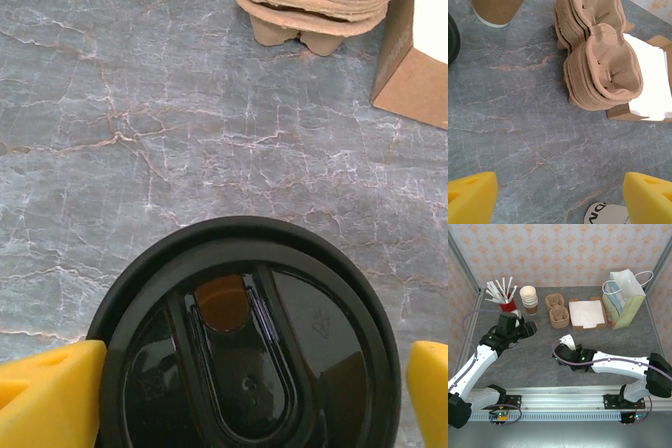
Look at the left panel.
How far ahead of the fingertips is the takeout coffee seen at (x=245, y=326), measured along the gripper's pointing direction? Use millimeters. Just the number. 16
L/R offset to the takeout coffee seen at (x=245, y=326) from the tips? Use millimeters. 4 to the left
